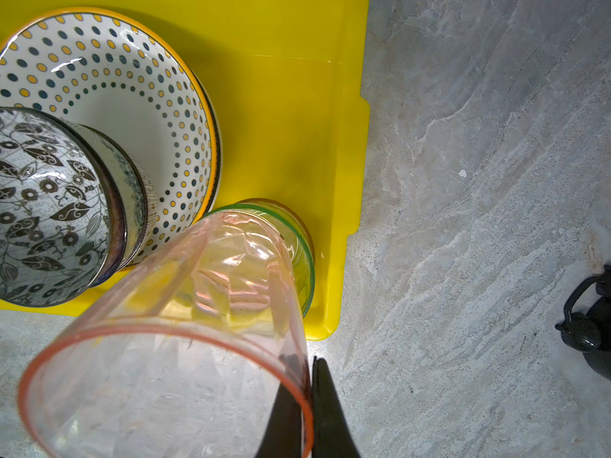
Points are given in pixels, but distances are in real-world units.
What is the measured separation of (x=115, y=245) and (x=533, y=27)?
0.41 meters

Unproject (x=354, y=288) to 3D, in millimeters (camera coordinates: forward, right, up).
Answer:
(291, 56, -62)

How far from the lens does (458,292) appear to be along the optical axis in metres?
0.29

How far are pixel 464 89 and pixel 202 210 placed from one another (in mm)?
281

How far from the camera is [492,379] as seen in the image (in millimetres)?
299

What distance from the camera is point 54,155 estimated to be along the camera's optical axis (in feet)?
0.63

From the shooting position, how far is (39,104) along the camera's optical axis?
23.3 centimetres

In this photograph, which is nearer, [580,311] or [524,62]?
[524,62]

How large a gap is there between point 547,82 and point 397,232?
0.20 meters

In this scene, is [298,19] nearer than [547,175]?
Yes

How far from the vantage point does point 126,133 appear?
0.793ft

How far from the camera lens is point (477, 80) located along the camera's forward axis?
0.859 ft

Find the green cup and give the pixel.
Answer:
[301,253]

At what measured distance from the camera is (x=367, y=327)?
29.5cm

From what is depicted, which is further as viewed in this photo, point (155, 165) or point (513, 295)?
point (513, 295)

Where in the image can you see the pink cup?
(181, 318)

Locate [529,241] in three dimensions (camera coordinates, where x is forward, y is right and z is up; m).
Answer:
(0.279, 0.242, -0.013)

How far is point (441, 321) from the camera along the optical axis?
0.29m

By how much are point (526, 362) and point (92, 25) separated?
0.53m
